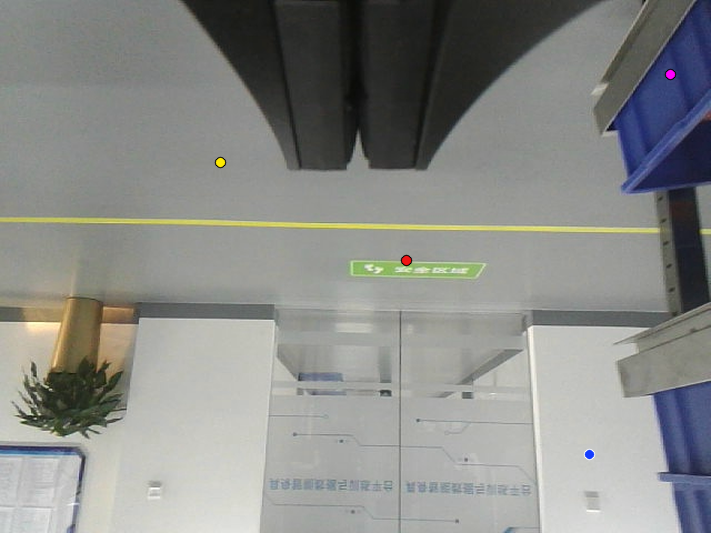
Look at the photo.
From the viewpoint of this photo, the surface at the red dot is 2.91 m away.
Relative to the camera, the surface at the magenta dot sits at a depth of 0.87 m.
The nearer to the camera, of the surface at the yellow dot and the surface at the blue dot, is the surface at the yellow dot.
